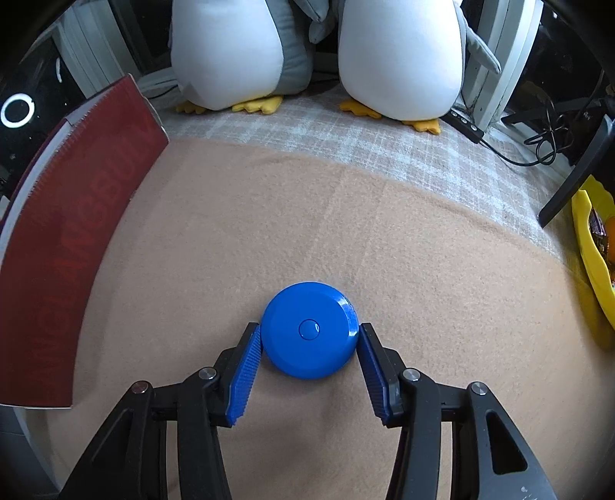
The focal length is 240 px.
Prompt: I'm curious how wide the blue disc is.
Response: about 49 millimeters

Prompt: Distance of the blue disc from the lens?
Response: about 113 millimeters

